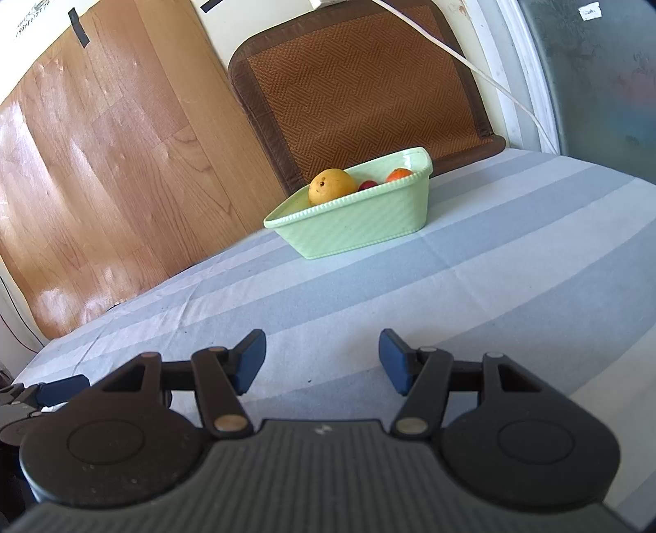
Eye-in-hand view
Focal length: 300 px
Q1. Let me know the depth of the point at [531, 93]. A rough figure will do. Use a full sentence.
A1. The estimated depth of the point at [531, 93] from the camera is 37 centimetres.

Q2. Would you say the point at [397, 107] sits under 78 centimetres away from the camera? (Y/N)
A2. Y.

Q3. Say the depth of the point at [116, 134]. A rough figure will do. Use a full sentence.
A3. From where the picture was taken, the point at [116, 134] is about 42 centimetres away.

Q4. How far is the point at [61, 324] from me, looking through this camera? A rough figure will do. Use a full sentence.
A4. The point at [61, 324] sits 54 centimetres from the camera.

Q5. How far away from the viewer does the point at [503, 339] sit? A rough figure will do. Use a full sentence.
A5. Looking through the camera, the point at [503, 339] is about 13 centimetres away.

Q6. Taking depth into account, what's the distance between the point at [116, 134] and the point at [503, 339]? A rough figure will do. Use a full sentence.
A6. The estimated distance from the point at [503, 339] to the point at [116, 134] is 61 centimetres.

